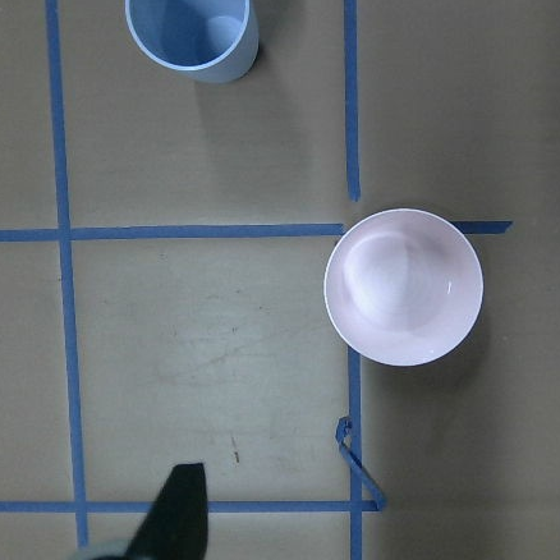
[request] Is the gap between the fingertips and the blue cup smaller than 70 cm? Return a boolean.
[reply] True
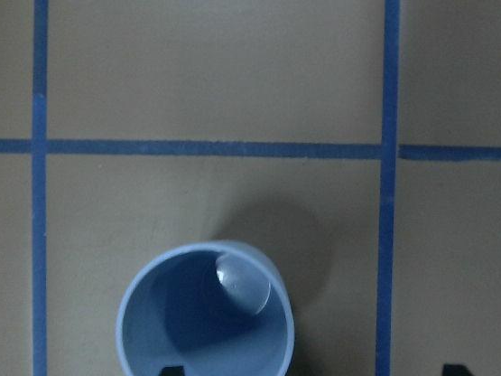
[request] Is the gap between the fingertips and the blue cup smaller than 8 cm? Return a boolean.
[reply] False
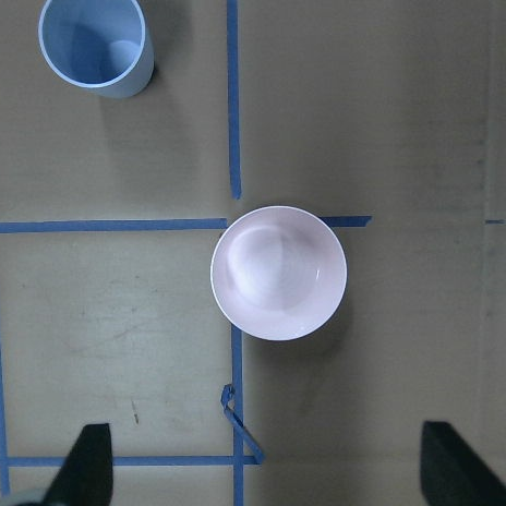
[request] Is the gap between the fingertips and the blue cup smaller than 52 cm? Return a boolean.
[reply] True
